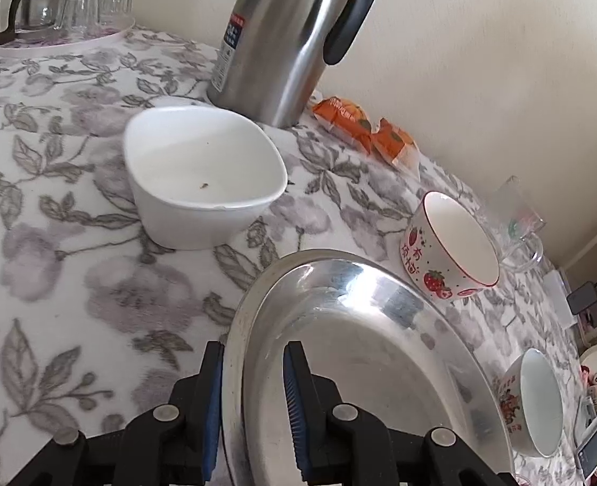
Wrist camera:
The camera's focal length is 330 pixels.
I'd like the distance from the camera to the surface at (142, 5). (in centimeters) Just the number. 45.1
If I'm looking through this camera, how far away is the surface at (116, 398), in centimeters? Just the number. 14.4
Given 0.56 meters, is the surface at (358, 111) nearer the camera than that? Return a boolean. True
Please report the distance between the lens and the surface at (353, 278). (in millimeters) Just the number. 198
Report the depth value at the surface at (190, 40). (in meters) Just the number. 0.487
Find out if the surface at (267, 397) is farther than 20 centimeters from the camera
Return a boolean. False
